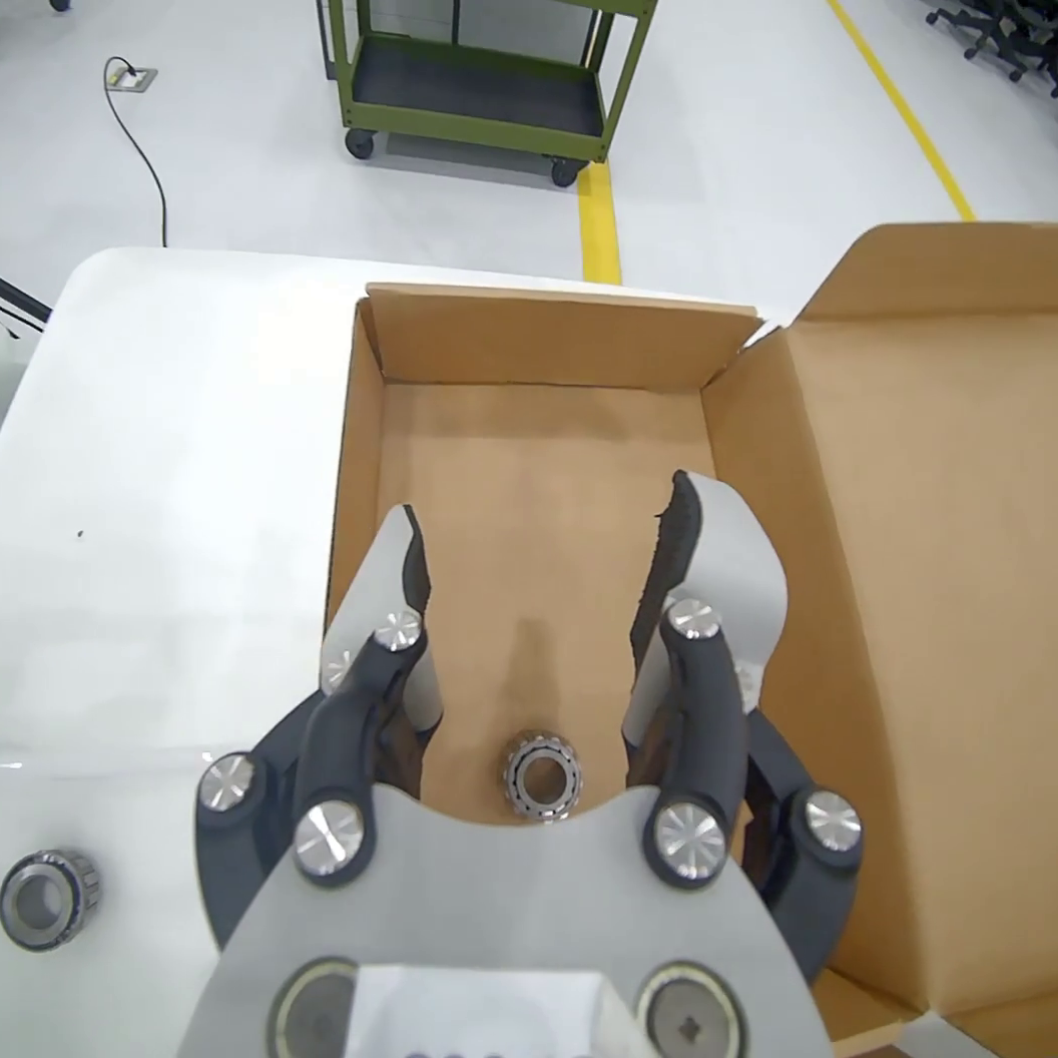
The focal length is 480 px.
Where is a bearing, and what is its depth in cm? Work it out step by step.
Location: (541, 775)
Endpoints: (503, 777), (581, 777)
Span in pixels = 581 - 503 = 78 px
Real span: about 3.4 cm
Depth = focal length * real span / span in pixels = 480 * 3.4 / 78 = 20.9 cm
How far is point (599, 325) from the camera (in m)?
0.250
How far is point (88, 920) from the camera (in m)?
0.180
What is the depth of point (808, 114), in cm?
154.0
